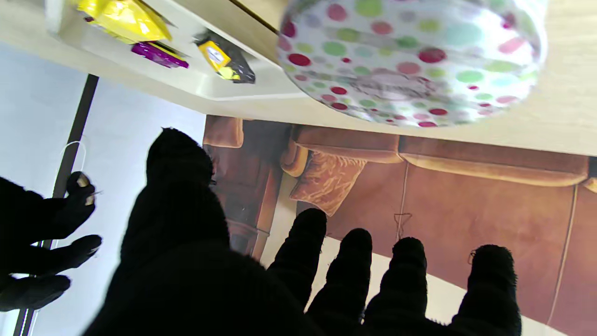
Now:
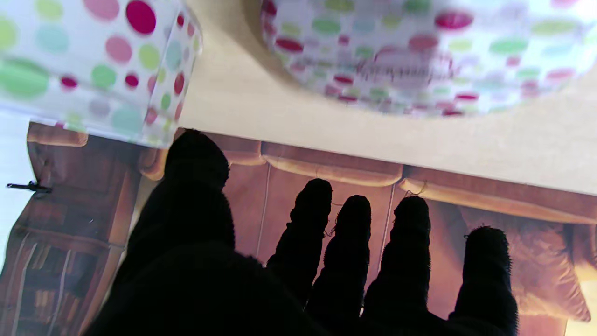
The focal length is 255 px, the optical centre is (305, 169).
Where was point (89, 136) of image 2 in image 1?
[244, 139]
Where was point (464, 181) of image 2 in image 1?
out of view
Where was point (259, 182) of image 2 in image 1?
[393, 180]
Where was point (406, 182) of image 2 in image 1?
[595, 182]
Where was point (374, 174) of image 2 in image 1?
[549, 172]
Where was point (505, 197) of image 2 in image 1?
out of view
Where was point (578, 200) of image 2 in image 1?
out of view
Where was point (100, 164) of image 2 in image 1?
[251, 162]
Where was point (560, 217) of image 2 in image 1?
out of view
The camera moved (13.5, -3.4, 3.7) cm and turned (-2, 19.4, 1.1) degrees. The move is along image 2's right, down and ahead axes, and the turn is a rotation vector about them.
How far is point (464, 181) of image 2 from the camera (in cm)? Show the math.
Match in image 1: out of view, so can't triangulate
Depth by eye ≈ 55.3 cm
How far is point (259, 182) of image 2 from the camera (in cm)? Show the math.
Match in image 1: (393, 180)
Lens distortion: small
Without the rotation = (393, 180) rotated by (2, -19.4, -1.1) degrees = (303, 170)
Disparity in x = 303 − 259 = 44 px
Pixels from centre = 303 − 305 = -2 px
Depth = (focal length × move right − pixels from centre × move ahead) / disparity = (255 × 13.5 − (-2) × 3.7) / 44 = (3442.5 − (-7.4)) / 44 = 3449.9 / 44 = 78.4 cm
